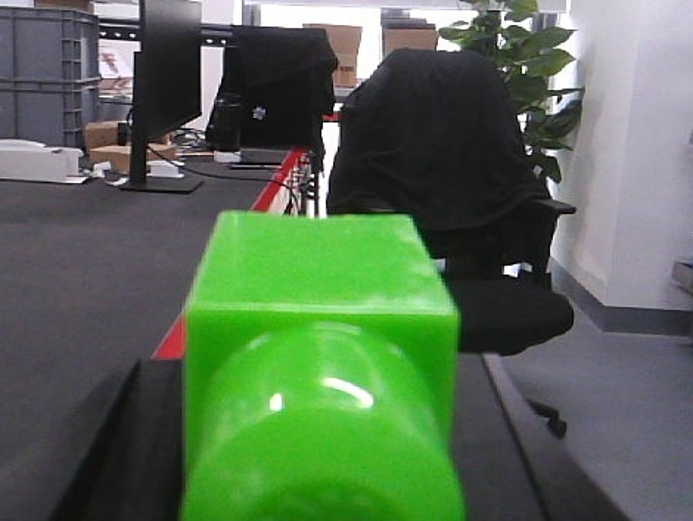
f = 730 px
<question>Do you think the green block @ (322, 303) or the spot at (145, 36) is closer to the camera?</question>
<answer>The green block @ (322, 303)</answer>
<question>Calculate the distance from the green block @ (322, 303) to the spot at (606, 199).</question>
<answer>307.8 cm</answer>
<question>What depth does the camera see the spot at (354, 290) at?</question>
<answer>8.9 cm</answer>
